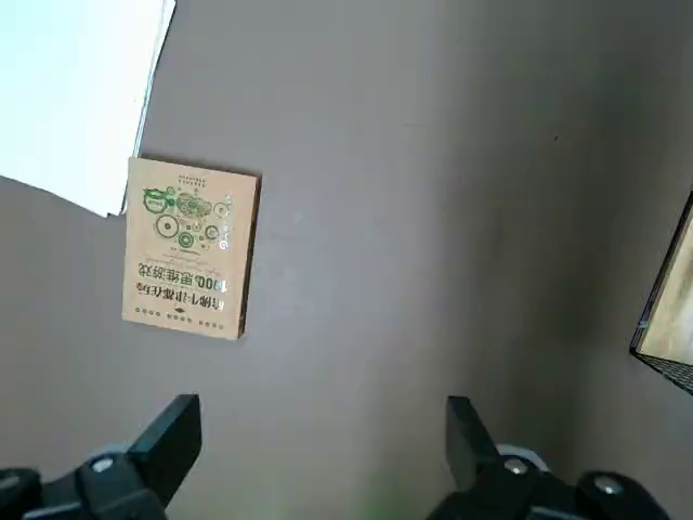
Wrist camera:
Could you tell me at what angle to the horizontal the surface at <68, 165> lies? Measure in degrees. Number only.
1

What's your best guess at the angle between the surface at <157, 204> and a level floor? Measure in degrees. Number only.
4

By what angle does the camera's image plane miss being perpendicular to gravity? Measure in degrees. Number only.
12

